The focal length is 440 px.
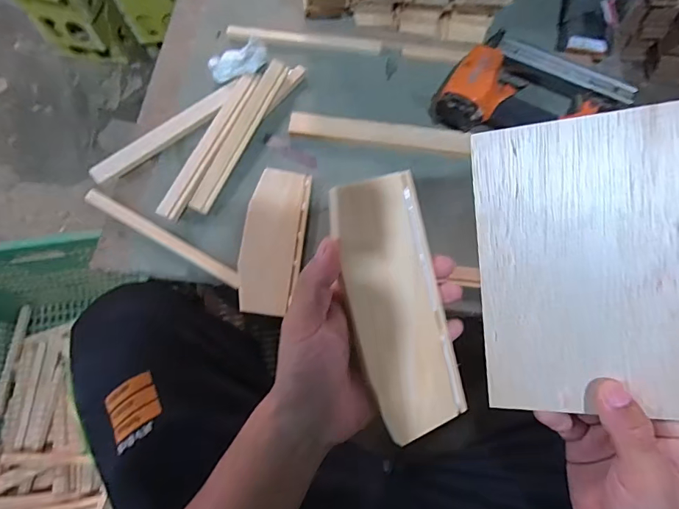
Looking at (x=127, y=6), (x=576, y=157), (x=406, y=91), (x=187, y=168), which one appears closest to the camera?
(x=576, y=157)

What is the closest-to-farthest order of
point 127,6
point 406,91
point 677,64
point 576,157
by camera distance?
point 576,157 → point 406,91 → point 127,6 → point 677,64

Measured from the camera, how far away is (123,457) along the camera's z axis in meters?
0.40

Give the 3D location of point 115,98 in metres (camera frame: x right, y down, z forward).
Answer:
(-0.582, -0.408, 1.177)

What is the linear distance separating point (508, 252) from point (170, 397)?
33.3cm

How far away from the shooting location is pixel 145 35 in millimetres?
1116

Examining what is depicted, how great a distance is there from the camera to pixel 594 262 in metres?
0.27

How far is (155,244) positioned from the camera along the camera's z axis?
55.0 cm

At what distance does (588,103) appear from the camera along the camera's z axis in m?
0.57

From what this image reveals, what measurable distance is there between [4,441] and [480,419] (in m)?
0.92

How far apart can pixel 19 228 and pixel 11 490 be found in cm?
57.6

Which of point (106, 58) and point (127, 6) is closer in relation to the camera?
point (127, 6)

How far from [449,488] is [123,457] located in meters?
0.30

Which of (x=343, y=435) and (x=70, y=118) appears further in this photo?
(x=70, y=118)

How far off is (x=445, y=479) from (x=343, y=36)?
1.914 feet

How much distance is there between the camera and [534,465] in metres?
0.41

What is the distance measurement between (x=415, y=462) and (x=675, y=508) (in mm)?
231

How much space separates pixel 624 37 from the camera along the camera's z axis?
3.856ft

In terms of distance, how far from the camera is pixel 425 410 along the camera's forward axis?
310 millimetres

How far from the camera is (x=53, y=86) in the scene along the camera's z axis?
1.22m

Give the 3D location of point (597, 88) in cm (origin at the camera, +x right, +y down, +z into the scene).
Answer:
(34.1, -21.9, 57.1)

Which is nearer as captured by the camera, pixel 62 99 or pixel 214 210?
pixel 214 210

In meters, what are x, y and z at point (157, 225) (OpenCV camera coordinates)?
(-0.218, -0.035, 0.541)
